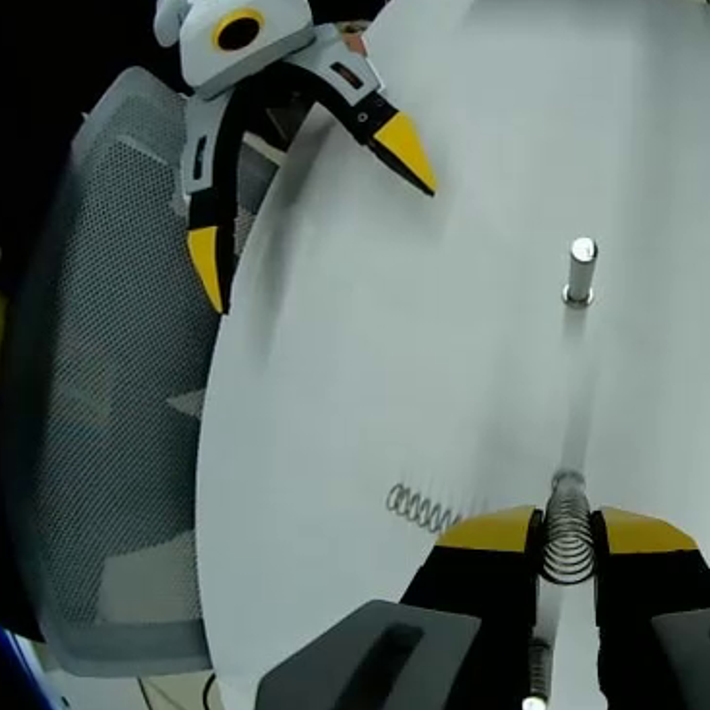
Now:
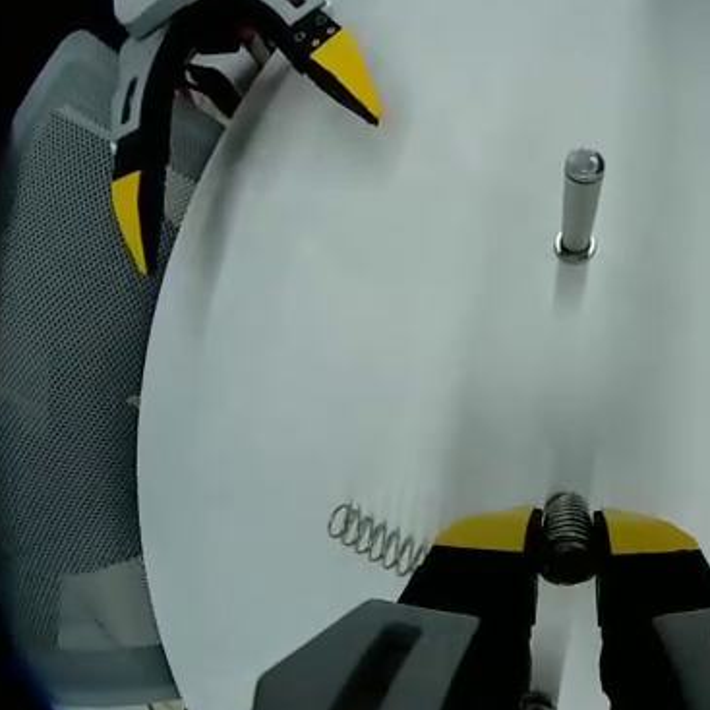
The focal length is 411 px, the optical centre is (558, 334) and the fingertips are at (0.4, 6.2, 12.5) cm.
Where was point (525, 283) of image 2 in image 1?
[539, 324]
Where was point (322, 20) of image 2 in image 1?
[380, 102]
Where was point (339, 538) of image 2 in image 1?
[393, 510]
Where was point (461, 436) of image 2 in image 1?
[487, 437]
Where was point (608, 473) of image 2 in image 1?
[606, 474]
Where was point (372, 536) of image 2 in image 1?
[419, 509]
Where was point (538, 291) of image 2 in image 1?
[549, 331]
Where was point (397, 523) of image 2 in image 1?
[439, 499]
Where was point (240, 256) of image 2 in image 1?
[302, 289]
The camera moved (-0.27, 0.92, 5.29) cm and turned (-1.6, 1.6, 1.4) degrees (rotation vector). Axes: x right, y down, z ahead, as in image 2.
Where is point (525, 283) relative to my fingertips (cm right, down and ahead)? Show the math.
In image 1: (539, 324)
Lens distortion: small
With the camera's turn undone = (539, 324) rotated by (1.6, -1.6, -1.4) degrees = (527, 313)
Disparity in y = 313 - 283 = 30 px
Pixels from centre = 313 - 334 = -21 px
Depth = (focal length * move down - pixels from centre * move ahead) / disparity = (411 * 0.92 - (-21) * 5.29) / 30 = (378.12 - (-111.09)) / 30 = 489.21 / 30 = 16.3 cm
Right of the camera = (x - centre x) * depth / focal length = (525 - 558) * 16.3 / 411 = -1.3 cm
Down from the camera = (y - centre y) * depth / focal length = (283 - 334) * 16.3 / 411 = -2.0 cm
From the fingertips = (right, down, depth) - fingertips = (-1.3, -2.0, 16.3) - (0.4, 6.2, 12.5) = (-1.7, -8.2, 3.8) cm
Between the fingers? no
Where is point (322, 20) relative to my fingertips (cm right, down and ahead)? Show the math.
In image 1: (380, 102)
Lens distortion: too large to triangulate
Estimated depth: about 13.2 cm
Right of the camera: about -11.7 cm
Down from the camera: about -15.5 cm
From the fingertips = (right, down, depth) - fingertips = (-11.7, -15.5, 13.2) - (0.4, 6.2, 12.5) = (-12.1, -21.7, 0.7) cm
Between the fingers? no
